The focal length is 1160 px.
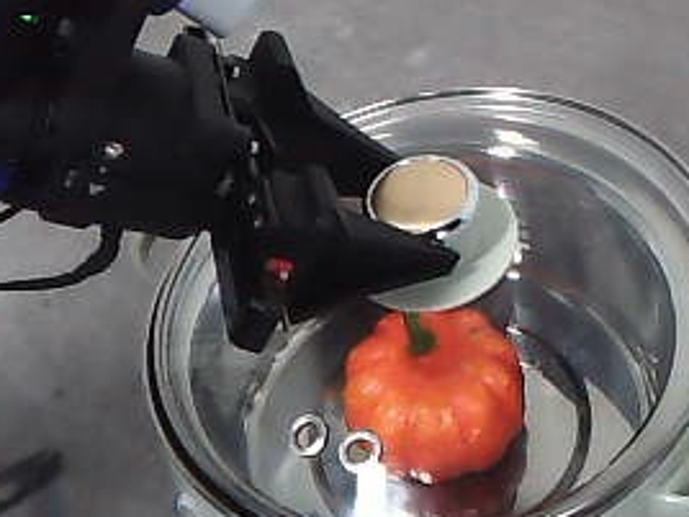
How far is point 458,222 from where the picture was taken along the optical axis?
438 mm

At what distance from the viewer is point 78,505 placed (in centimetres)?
60.5

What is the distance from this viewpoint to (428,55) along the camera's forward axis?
2.651ft

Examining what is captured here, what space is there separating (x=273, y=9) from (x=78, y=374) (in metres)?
0.334

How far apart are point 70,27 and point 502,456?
28.4 centimetres

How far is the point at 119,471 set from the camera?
615mm

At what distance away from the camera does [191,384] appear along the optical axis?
0.502 metres

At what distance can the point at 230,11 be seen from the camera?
36.0 centimetres

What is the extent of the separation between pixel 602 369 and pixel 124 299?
289mm

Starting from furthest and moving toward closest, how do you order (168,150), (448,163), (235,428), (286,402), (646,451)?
(286,402), (235,428), (448,163), (646,451), (168,150)

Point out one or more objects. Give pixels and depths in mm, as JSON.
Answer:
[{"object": "small glossy orange ribbed pumpkin", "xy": [435, 387], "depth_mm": 496}]

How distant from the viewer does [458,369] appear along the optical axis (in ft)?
1.640

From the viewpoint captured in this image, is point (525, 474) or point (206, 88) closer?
point (206, 88)

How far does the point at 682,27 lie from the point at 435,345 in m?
0.399

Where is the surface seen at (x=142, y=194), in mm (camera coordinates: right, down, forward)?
(-67, -22, 399)

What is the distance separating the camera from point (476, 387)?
0.495 meters

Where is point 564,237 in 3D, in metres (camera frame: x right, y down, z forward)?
(0.106, -0.010, 0.554)

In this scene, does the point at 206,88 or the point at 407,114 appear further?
the point at 407,114
